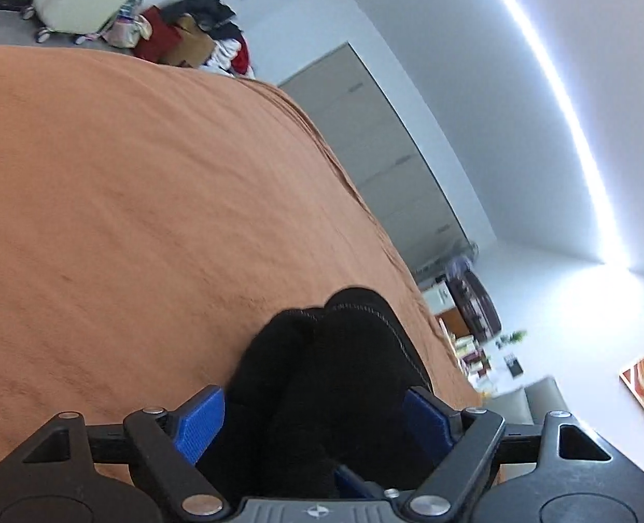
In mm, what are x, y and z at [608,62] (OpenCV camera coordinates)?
(1571, -1152, 1511)

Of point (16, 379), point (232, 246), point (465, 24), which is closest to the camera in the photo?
point (16, 379)

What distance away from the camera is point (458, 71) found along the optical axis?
2.732m

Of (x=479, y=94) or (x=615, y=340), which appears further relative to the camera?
(x=479, y=94)

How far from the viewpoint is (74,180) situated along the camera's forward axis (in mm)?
232

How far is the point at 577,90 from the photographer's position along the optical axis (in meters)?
1.852

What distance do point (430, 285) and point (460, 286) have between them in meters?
0.399

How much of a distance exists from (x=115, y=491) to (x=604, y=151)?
2741mm

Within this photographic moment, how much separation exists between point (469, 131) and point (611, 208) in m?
1.417

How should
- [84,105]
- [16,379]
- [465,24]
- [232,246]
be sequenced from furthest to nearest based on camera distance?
[465,24]
[232,246]
[84,105]
[16,379]

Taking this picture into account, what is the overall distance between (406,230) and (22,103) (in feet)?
12.269

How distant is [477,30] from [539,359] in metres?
2.291

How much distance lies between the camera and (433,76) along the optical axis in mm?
3029

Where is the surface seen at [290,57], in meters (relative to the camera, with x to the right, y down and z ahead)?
(-0.289, -1.930, 3.308)

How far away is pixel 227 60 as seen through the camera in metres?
2.426

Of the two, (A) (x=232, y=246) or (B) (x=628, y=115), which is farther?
(B) (x=628, y=115)

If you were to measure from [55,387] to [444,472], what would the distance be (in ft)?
0.577

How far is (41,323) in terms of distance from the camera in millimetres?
161

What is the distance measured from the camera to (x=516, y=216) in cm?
324.1

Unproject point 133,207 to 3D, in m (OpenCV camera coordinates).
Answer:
(-0.147, -0.045, 0.280)

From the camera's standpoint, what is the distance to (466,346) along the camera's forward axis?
2.359 meters

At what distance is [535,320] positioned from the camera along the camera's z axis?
252.8 cm

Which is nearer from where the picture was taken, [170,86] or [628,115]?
[170,86]
